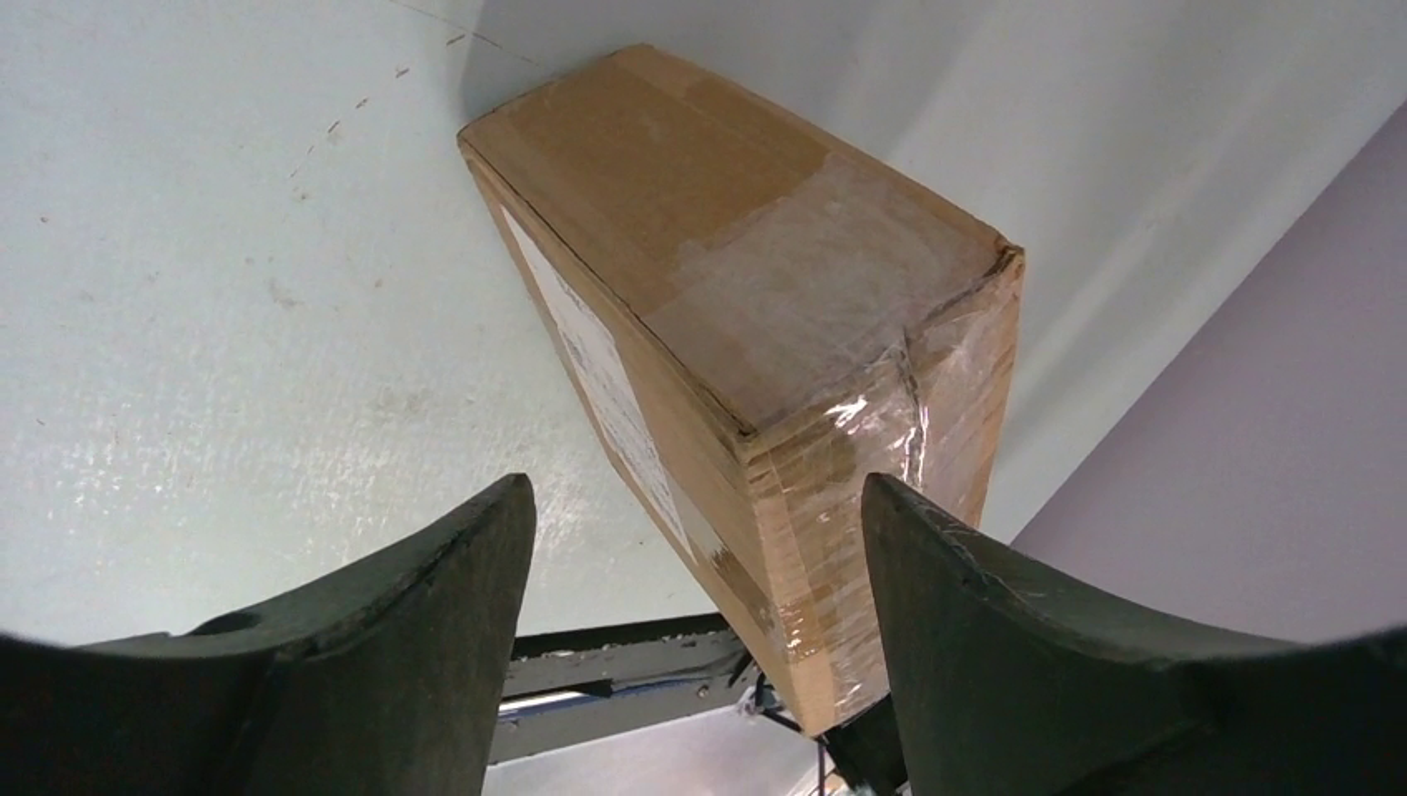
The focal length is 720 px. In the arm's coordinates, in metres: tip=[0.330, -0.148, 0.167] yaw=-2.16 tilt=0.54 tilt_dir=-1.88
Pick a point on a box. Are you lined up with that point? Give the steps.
Box: at (774, 297)
Going straight down, the gripper lands at: (491, 205)
Gap right in the picture ≈ 0.035 m
Gap up in the picture ≈ 0.020 m (measured parallel to the ground, though from here the point appears below the landing spot)
Picture right, in the arm's axes = (cos(yaw), sin(yaw)) = (cos(-2.16), sin(-2.16)) = (-0.556, -0.831)
Picture up, in the arm's axes = (-sin(yaw), cos(yaw)) = (0.831, -0.556)
Move = gap right × picture right + gap up × picture up = 0.035 × (-0.556, -0.831) + 0.020 × (0.831, -0.556) = (-0.003, -0.040) m
Target = tip + move = (0.330, -0.148) + (-0.003, -0.040) = (0.327, -0.188) m
Distance to move = √((-0.003)² + (-0.040)²) = 0.040 m
Lined up (within 0.02 m)? 0.040 ≥ 0.02, so no
